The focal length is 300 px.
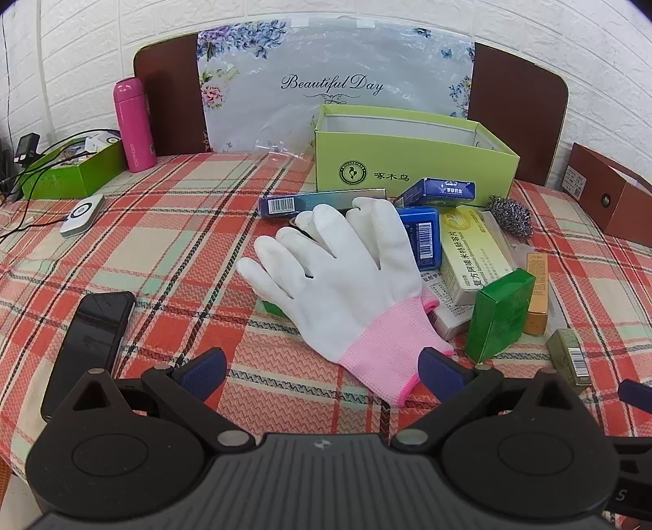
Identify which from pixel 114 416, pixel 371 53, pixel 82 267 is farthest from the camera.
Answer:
pixel 371 53

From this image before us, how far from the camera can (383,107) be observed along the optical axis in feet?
1.476

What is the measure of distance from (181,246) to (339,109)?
12.91 inches

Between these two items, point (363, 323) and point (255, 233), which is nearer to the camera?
point (363, 323)

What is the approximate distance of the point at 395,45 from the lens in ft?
1.227

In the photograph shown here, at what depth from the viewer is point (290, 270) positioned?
0.212m

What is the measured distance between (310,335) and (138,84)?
55.8 centimetres

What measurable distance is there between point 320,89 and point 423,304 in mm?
413

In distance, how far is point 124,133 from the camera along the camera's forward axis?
448 millimetres

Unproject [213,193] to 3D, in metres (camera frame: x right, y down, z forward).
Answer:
(-0.153, -0.118, 0.398)

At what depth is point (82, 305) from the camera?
23.6cm

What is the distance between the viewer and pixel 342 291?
0.691ft

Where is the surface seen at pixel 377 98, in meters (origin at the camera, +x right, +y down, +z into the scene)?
(0.093, -0.299, 0.442)

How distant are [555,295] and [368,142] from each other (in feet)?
0.928

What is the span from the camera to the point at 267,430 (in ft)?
0.572

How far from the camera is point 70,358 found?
191 millimetres

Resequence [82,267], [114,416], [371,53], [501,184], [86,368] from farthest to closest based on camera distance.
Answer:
[371,53]
[501,184]
[82,267]
[86,368]
[114,416]

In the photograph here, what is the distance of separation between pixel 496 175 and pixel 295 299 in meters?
0.324

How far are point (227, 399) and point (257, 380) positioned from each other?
26 millimetres

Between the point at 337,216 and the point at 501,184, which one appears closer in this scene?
the point at 337,216

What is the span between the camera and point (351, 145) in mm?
339

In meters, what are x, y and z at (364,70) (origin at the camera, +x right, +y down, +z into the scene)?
(0.070, -0.338, 0.411)
